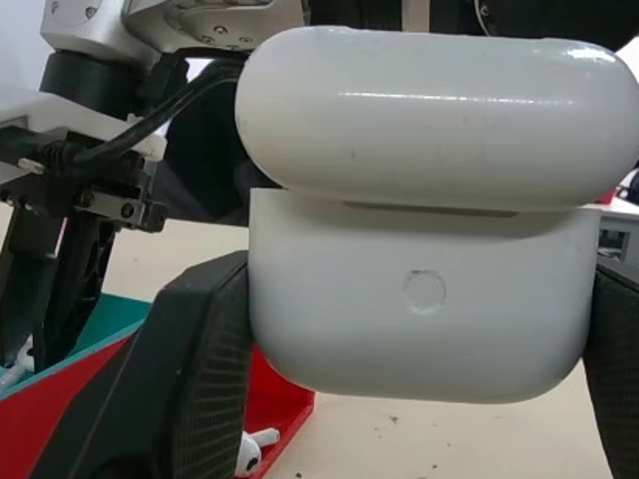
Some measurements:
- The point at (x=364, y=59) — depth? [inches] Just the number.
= 3.0
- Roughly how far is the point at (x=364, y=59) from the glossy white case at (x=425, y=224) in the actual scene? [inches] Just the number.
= 0.9
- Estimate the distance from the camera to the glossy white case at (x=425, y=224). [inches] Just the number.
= 3.3
